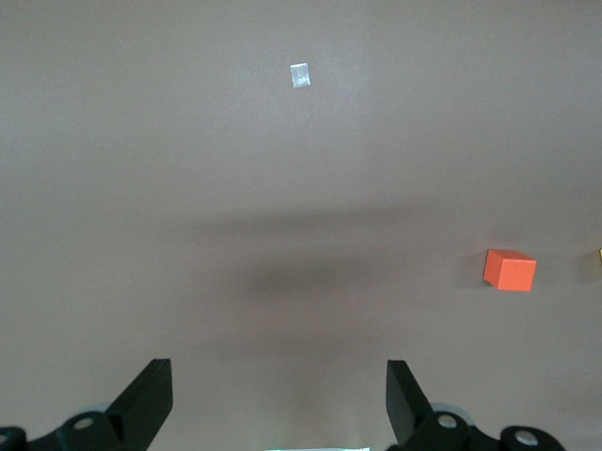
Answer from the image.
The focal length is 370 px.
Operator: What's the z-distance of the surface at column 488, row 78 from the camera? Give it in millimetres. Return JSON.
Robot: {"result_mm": 514}
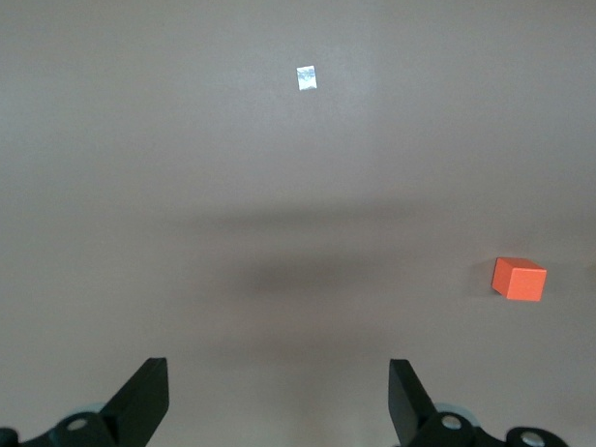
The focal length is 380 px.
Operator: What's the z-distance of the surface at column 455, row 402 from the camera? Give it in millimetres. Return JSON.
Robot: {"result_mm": 629}
